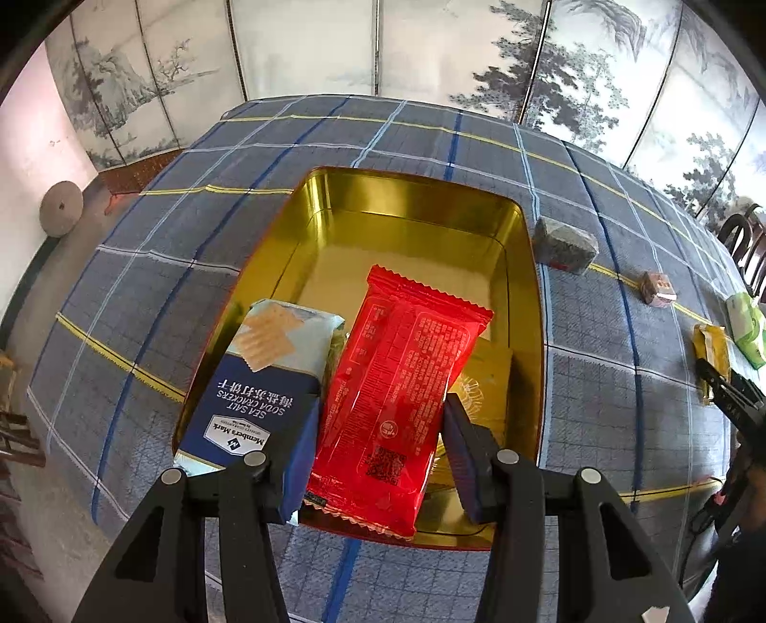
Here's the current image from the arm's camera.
1. Looking at the red packet, how wide is it?
A. 0.014 m
B. 0.044 m
C. 0.080 m
D. 0.024 m
B. 0.044 m
2. Straight-line distance, the red packet seen at (413, 336) to the grey block snack seen at (565, 247)?
A. 0.436 m
B. 0.286 m
C. 0.188 m
C. 0.188 m
